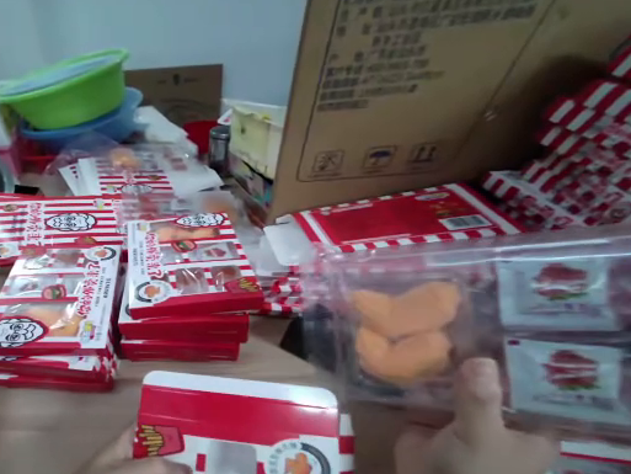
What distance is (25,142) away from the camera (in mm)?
797

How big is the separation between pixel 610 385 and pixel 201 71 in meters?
2.01

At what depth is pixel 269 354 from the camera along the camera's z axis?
449 millimetres

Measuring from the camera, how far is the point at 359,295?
0.950ft

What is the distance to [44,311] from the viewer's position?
1.033 ft

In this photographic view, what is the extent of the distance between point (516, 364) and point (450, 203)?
0.34 metres

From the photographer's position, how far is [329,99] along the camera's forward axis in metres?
0.47

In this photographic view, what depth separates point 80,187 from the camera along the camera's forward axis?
2.185 feet

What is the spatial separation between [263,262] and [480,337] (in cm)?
26.7

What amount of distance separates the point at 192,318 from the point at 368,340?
159 mm

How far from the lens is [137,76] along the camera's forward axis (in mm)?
1773

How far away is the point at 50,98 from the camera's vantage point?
0.65m

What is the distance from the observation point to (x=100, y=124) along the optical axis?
0.78 m

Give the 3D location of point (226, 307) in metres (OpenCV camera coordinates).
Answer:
(-0.075, 0.086, 0.360)

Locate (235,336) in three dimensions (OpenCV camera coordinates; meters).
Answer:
(-0.072, 0.131, 0.385)

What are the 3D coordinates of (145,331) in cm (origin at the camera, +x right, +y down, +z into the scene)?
(-15.7, 12.1, 35.0)
